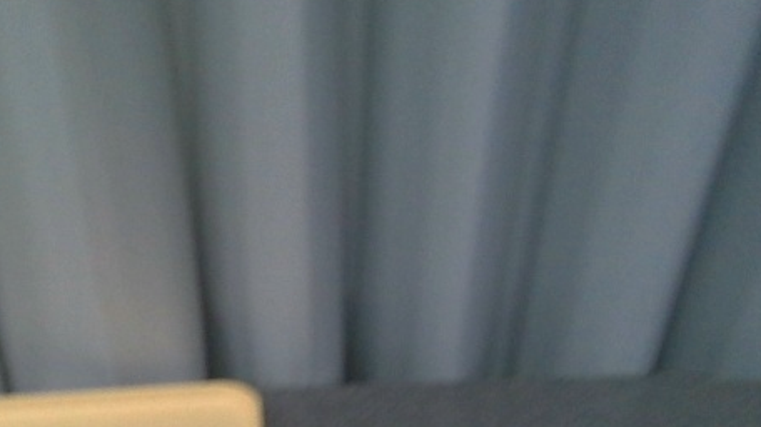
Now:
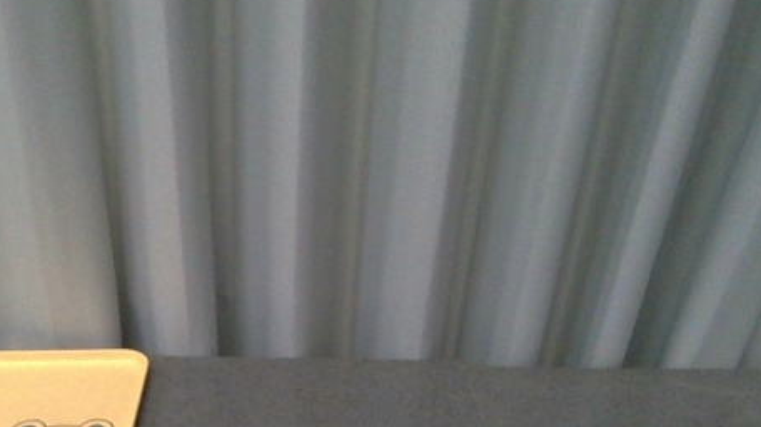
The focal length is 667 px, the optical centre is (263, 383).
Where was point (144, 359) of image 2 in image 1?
[254, 397]
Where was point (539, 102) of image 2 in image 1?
out of view
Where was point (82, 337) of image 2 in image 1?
[154, 365]
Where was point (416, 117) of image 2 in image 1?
[681, 5]
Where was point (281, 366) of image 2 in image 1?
[446, 395]
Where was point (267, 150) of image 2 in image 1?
[435, 76]
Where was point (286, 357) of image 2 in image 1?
[448, 381]
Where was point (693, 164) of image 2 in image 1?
out of view
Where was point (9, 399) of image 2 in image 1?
out of view
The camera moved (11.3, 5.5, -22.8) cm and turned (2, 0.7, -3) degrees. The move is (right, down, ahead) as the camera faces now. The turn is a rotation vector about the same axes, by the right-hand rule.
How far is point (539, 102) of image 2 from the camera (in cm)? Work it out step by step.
Match in image 1: out of view, so can't triangulate
Depth by eye ≈ 63.7 cm
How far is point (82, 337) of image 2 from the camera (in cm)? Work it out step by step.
Match in image 1: (154, 365)
Lens distortion: small
Without the rotation = (154, 365) rotated by (-2, -0.7, 3) degrees = (146, 382)
Disparity in x = 146 − 82 = 64 px
Pixels from centre = 146 − 263 = -117 px
Depth = (focal length × move right − pixels from centre × move ahead) ÷ disparity = (667 × 11.3 − (-117) × (-22.8)) ÷ 64 = (7537.1 − 2667.6) ÷ 64 = 4869.5 ÷ 64 = 76.1 cm
